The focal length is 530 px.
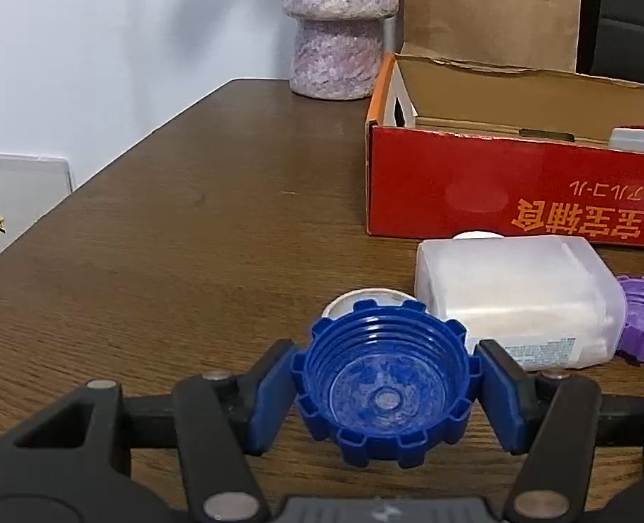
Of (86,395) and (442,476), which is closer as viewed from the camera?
(86,395)

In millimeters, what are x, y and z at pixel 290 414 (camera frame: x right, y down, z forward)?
(-13, 60, 202)

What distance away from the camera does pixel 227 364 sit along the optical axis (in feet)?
0.746

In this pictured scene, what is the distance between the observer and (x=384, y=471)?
17.8 centimetres

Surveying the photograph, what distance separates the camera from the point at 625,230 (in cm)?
28.5

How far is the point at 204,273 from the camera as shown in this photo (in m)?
0.286

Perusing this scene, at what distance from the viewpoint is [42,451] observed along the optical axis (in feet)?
0.231

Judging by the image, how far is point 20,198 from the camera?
900 mm

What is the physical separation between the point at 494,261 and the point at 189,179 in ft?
0.833

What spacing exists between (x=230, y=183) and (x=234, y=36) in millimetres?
375

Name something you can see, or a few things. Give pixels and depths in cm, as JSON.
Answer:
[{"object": "wooden table", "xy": [144, 260], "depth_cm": 29.8}, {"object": "blue toothed cap", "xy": [389, 380], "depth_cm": 14.7}]

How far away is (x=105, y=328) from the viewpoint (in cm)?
24.6

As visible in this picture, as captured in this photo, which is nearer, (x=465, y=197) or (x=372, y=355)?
(x=372, y=355)

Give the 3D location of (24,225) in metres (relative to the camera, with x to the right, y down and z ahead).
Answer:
(-0.595, -0.059, 0.933)

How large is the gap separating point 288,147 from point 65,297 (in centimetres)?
24.4

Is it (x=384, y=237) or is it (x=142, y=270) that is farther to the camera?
(x=384, y=237)

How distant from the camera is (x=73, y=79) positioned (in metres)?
0.755

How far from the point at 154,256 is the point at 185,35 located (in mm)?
498
